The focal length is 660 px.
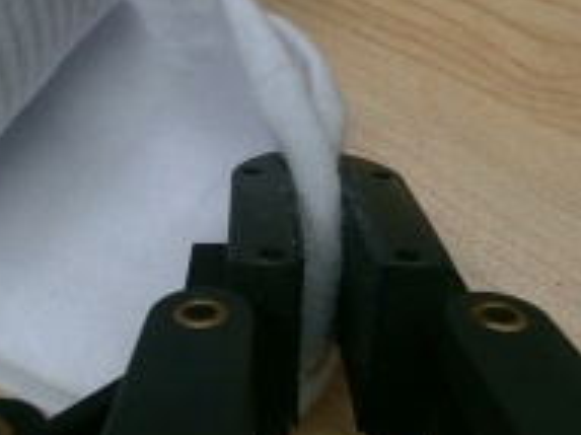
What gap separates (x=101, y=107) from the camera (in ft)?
0.40

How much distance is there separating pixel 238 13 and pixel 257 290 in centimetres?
6.6

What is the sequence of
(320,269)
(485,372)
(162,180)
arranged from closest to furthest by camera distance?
1. (485,372)
2. (320,269)
3. (162,180)

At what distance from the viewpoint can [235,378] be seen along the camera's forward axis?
60 millimetres

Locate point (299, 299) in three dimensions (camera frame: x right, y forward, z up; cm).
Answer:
(0.1, 7.6, -0.9)

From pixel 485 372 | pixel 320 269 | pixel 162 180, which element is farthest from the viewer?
pixel 162 180

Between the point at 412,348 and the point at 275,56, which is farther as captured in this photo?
the point at 275,56

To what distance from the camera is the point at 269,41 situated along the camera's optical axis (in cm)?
11.4

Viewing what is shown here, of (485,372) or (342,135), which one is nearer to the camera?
(485,372)

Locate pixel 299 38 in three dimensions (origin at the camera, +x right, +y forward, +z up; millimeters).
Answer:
(2, 131, 36)

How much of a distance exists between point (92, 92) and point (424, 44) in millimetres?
68

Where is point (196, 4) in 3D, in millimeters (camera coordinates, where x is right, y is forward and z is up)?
(-20, 134, 44)

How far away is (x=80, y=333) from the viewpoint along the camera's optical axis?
97mm

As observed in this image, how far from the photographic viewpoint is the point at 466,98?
0.13 m

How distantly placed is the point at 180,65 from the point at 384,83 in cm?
4.1

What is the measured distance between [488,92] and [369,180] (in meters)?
0.05

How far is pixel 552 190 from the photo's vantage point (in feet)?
0.40

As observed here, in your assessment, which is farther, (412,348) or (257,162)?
(257,162)

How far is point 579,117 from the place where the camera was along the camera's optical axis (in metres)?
0.13

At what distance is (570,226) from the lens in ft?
0.39

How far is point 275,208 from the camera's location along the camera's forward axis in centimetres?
8.6
